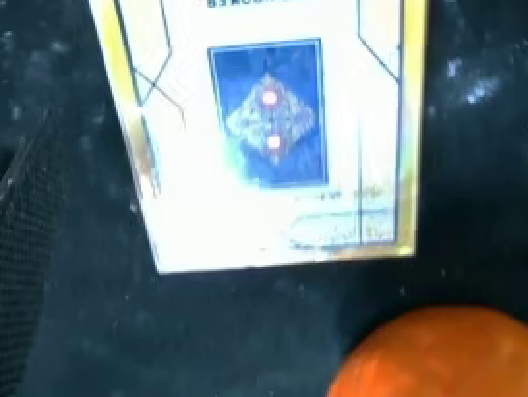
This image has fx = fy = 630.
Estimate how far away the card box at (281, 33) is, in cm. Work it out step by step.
Real span: about 5.9 cm
Endpoints: (101, 46), (427, 23)
Span in pixels = sqrt((427 - 101)^2 + (46 - 23)^2) = 327 px
Depth = focal length * real span / span in pixels = 630 * 5.9 / 327 = 11.4 cm
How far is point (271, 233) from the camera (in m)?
0.140
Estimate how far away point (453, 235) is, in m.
0.162
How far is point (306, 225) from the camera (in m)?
0.139
